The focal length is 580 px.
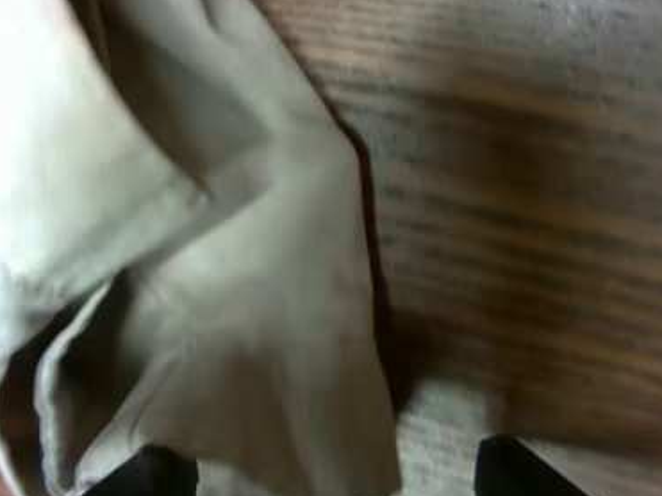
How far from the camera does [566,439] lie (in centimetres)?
10.3

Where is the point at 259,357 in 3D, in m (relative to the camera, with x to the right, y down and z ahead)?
(-0.012, 0.019, 0.098)

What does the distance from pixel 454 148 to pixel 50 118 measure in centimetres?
6.1

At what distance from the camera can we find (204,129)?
9.6 cm

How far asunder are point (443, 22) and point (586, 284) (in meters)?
0.049

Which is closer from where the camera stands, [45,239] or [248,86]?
[45,239]

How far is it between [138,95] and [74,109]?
0.094 ft

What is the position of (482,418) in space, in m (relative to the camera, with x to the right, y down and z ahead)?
(0.028, 0.032, 0.106)

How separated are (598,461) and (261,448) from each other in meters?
0.060

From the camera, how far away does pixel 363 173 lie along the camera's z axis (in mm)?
102

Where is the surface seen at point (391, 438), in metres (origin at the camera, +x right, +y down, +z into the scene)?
(0.012, 0.036, 0.109)

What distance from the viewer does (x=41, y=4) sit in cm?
6.5

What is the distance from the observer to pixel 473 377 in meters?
0.105

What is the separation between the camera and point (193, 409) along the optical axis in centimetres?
9.4

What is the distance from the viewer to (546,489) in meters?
0.070

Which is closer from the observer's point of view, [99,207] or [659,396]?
[99,207]

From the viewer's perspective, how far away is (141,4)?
0.089m

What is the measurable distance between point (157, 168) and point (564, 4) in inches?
2.56

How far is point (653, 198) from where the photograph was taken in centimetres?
9.1

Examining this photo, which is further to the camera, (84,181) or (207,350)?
(207,350)

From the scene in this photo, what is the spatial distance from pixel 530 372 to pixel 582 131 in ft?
0.138
